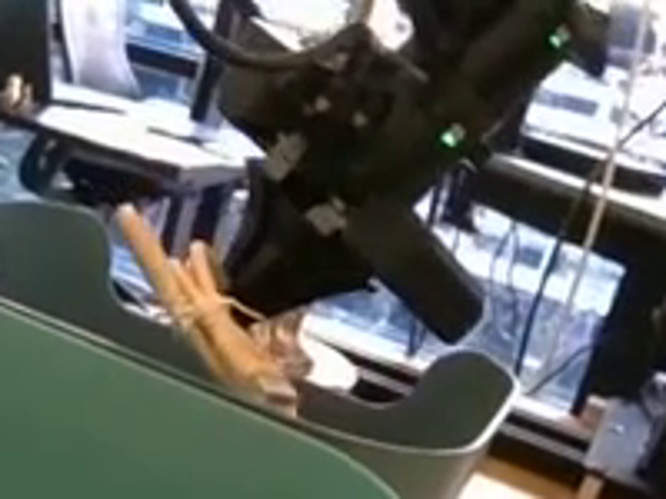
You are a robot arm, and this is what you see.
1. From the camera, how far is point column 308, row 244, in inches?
approx. 19 in
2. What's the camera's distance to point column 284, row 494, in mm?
approx. 353 mm
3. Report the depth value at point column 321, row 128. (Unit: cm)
approx. 46 cm
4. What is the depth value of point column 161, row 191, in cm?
approx. 235 cm
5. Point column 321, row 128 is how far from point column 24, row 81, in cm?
approx. 204 cm
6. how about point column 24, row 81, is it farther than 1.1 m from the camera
yes
